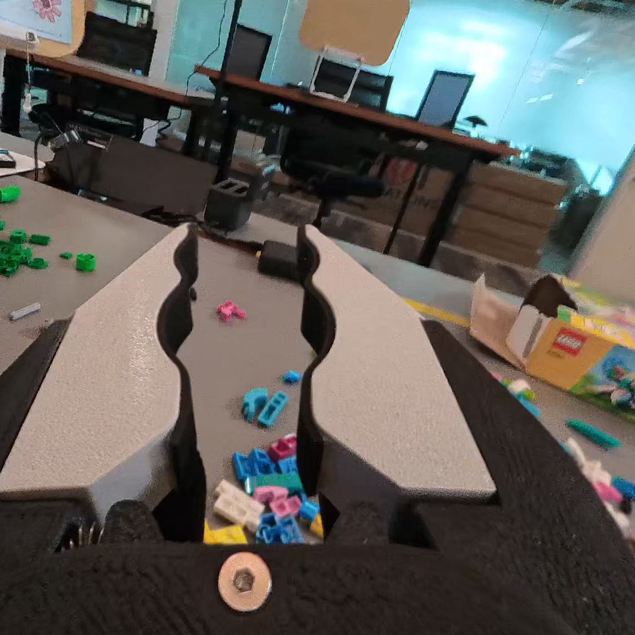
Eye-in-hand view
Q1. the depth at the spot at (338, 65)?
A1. Roughly 2.45 m

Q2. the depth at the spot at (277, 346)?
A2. Roughly 0.36 m

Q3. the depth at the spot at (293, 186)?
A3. Roughly 2.34 m

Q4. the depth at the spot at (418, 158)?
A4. Roughly 1.67 m

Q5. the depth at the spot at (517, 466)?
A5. Roughly 0.07 m

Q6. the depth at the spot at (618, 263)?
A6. Roughly 3.94 m

